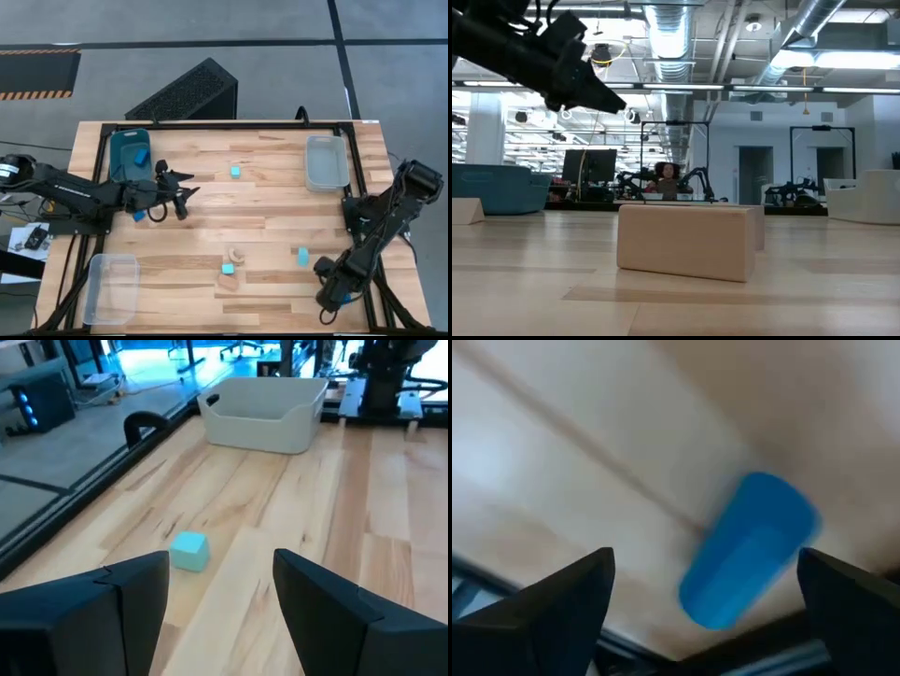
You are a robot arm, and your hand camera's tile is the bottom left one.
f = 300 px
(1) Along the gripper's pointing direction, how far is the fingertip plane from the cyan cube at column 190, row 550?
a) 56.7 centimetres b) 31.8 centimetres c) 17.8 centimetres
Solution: c)
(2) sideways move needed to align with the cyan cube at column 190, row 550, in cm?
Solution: 1.3 centimetres to the left
